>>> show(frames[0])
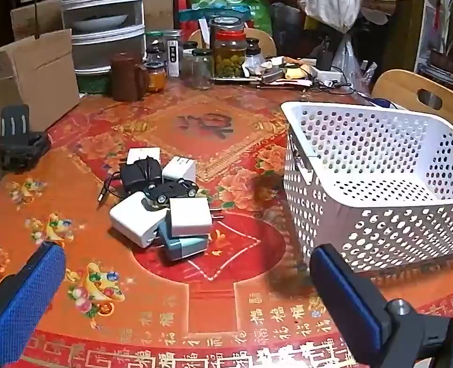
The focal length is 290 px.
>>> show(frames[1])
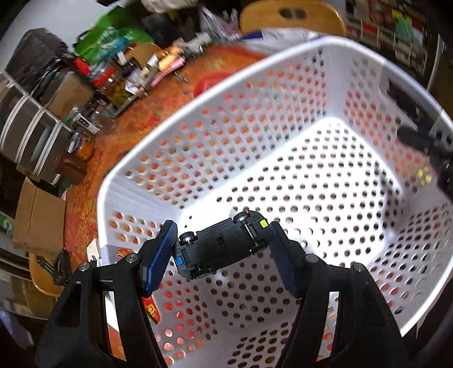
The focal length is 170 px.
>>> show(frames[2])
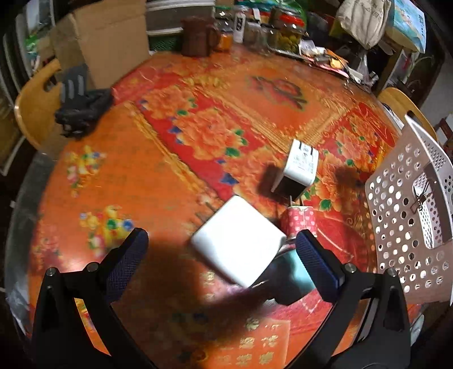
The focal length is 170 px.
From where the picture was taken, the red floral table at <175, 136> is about 8.8 inches away.
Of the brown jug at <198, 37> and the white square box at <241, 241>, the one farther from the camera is the brown jug.
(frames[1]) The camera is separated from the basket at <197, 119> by 6.0 inches.
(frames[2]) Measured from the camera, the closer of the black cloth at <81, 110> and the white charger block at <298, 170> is the white charger block.
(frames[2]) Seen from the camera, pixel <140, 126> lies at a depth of 9.0 inches.
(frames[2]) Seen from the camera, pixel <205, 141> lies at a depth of 8.7 inches.
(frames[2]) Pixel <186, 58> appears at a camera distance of 14.6 inches.
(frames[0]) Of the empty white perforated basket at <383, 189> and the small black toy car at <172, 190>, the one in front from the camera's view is the small black toy car.
